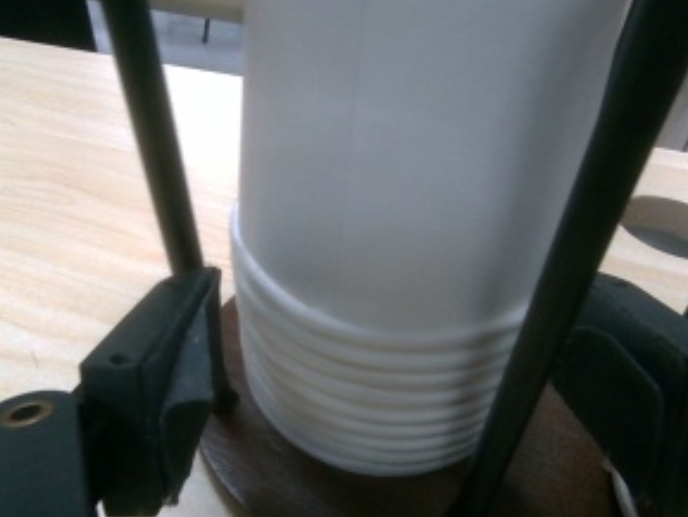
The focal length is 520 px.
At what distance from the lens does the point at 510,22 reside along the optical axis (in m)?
0.064

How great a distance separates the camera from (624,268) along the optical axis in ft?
0.686

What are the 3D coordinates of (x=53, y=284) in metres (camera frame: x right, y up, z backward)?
(-0.103, -0.009, -0.181)

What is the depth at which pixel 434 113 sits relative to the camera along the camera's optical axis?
0.070 m

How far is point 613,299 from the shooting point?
0.078m

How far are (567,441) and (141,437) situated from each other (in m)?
0.106

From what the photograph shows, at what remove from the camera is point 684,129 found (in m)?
1.299

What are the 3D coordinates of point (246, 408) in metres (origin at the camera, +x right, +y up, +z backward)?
(-0.025, -0.038, -0.130)

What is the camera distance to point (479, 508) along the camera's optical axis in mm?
102

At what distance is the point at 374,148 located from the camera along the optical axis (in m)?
0.074

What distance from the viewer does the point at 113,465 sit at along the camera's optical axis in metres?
0.065

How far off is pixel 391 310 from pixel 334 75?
0.128 feet

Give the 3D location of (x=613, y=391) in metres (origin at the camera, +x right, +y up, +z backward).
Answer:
(0.040, -0.020, -0.076)

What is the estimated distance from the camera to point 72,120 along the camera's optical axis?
0.281 m

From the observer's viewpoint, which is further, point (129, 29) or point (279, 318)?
point (279, 318)

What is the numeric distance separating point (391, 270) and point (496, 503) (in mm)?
67

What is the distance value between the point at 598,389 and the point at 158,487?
0.213ft

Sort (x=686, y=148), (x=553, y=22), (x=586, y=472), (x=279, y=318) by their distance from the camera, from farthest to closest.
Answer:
(x=686, y=148), (x=586, y=472), (x=279, y=318), (x=553, y=22)

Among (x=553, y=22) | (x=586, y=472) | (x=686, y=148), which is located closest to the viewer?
(x=553, y=22)

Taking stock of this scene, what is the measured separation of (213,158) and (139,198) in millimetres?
46

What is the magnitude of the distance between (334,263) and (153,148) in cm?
3.5

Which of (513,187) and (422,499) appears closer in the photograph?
(513,187)

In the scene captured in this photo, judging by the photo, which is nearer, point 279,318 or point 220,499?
point 279,318
